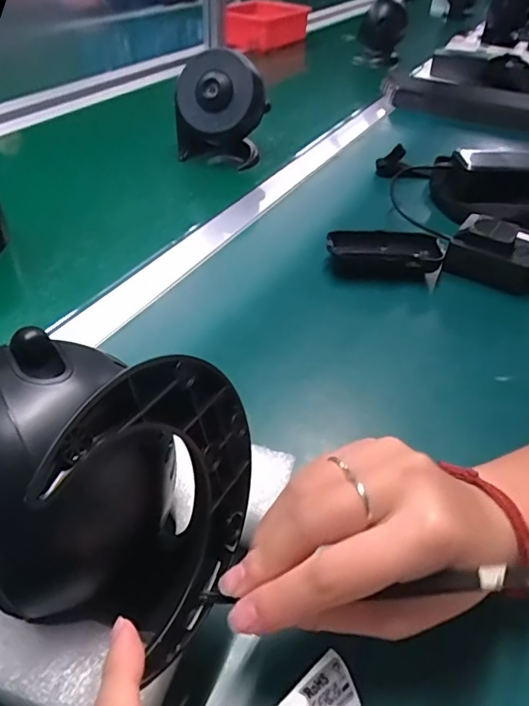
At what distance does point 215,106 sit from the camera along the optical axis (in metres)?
0.65

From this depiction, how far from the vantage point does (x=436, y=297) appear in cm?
48.8

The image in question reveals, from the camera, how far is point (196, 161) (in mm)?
715

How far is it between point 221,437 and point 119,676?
3.64 inches

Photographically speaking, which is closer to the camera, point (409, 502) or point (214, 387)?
point (409, 502)

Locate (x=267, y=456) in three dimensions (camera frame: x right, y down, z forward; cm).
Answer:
(0.2, 5.9, 29.5)

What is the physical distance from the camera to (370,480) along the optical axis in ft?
0.68

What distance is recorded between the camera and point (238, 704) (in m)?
0.24

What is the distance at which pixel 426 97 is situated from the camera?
0.87m

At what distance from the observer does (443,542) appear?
0.19 m

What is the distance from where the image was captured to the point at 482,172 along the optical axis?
587 mm

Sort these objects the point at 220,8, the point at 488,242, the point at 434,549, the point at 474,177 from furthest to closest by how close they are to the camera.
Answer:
the point at 220,8
the point at 474,177
the point at 488,242
the point at 434,549

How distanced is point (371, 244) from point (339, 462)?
33.5cm

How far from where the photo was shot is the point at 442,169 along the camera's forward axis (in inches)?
23.75

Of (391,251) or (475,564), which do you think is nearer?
(475,564)

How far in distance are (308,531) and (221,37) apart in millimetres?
1240

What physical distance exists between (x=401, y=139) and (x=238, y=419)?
80.9 centimetres

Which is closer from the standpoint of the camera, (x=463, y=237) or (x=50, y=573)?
(x=50, y=573)

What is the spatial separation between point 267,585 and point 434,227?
0.51 meters

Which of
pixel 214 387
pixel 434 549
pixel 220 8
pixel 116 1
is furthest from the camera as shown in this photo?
pixel 116 1

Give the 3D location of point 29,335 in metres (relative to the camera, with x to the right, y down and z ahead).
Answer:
(-0.100, -0.007, 0.216)

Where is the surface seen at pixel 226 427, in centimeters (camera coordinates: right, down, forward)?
(-1.7, 3.3, 22.9)
